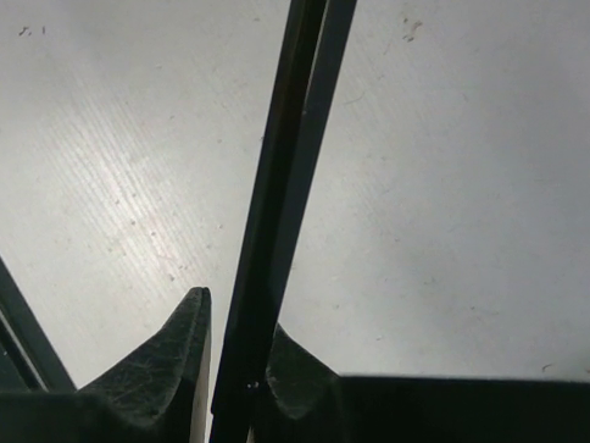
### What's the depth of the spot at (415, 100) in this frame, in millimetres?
385 millimetres

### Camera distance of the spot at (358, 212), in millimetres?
388 millimetres

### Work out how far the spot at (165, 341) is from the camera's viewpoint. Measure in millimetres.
100 millimetres

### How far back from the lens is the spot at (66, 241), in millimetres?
389 millimetres

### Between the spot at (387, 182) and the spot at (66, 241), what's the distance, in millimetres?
243 millimetres

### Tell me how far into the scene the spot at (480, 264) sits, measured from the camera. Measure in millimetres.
390 millimetres

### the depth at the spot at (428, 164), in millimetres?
387 millimetres

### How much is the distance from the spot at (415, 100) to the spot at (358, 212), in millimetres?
87 millimetres

